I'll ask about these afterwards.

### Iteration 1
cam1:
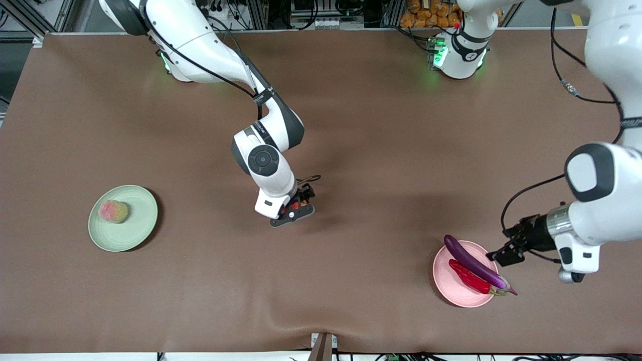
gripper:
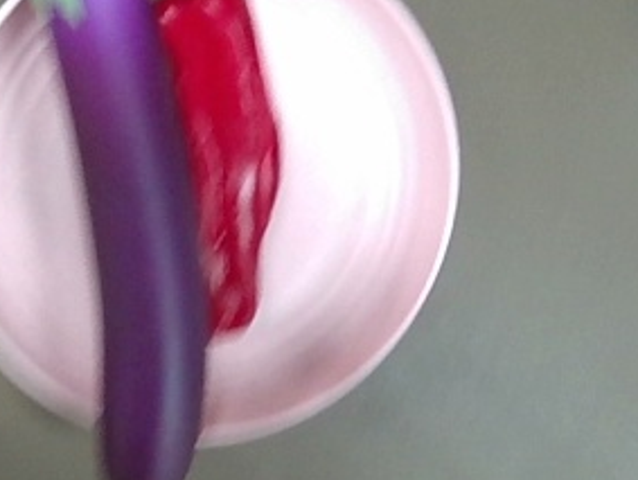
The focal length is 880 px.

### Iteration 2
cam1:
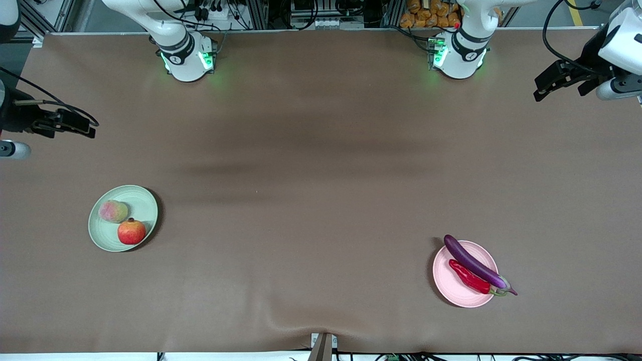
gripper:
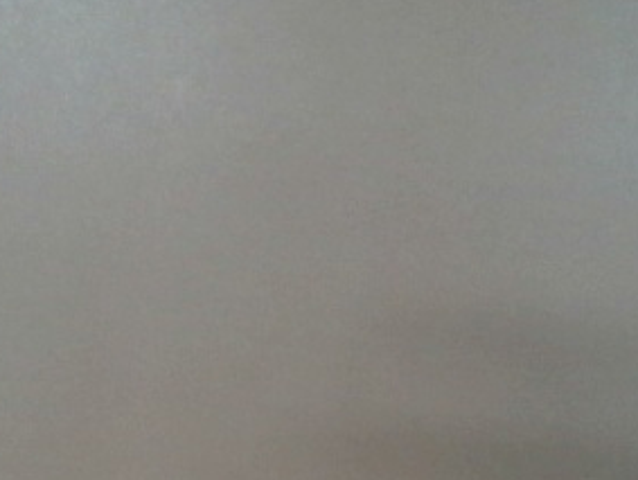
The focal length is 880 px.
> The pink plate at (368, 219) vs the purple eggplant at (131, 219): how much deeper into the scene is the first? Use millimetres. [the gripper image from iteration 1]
About 75 millimetres
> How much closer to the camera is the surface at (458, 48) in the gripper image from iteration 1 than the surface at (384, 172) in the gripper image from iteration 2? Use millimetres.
239 millimetres
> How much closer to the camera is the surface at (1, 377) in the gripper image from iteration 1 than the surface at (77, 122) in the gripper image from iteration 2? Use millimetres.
253 millimetres
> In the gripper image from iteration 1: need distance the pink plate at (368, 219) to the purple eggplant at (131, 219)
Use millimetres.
About 113 millimetres
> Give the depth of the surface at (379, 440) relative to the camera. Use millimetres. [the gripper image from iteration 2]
About 635 millimetres
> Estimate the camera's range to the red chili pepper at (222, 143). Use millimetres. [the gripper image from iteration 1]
About 315 millimetres
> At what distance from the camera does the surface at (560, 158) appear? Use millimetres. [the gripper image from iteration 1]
About 403 millimetres
